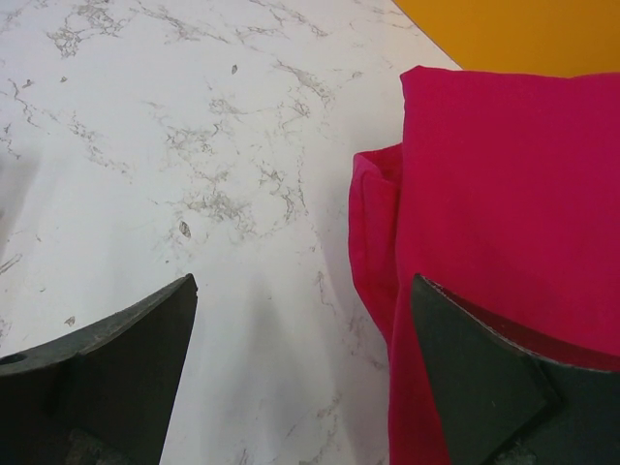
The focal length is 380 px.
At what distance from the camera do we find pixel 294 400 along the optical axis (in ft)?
0.624

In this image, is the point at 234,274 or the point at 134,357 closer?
the point at 134,357

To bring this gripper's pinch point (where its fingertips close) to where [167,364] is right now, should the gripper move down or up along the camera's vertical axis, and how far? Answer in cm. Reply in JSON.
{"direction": "down", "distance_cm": 2.0}

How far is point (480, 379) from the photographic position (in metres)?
0.092

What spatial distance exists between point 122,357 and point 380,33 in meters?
0.405

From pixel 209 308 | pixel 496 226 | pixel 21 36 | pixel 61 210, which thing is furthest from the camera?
pixel 21 36

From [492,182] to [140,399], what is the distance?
0.161 m

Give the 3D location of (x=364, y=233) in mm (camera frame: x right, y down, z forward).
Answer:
(28, 0, 187)

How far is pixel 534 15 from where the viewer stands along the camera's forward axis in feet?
0.987

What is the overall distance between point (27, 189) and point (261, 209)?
15.6 cm

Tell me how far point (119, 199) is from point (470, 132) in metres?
0.217

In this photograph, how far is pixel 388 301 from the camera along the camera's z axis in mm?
179

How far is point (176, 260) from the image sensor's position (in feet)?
0.753

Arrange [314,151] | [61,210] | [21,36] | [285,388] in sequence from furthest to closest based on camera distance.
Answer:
[21,36] → [314,151] → [61,210] → [285,388]

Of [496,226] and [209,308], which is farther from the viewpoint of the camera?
[209,308]

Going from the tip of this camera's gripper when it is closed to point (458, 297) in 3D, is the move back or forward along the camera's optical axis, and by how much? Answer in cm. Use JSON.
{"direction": "back", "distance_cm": 2.9}

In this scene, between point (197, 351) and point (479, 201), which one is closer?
point (479, 201)

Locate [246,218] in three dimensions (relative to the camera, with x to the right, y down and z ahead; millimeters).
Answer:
(-41, -10, 250)

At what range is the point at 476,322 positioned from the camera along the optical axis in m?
0.097

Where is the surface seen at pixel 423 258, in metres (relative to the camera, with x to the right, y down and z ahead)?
(0.049, 0.010, 0.159)

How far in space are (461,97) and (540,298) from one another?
0.357 ft

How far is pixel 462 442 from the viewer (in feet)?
0.338

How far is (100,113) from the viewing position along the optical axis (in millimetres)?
295

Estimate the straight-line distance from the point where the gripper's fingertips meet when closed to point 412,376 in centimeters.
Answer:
5.7

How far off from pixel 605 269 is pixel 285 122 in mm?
232

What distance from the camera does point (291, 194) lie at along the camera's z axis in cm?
26.4

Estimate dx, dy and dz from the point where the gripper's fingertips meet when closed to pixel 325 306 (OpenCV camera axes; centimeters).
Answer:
(1.2, 2.2, 7.1)
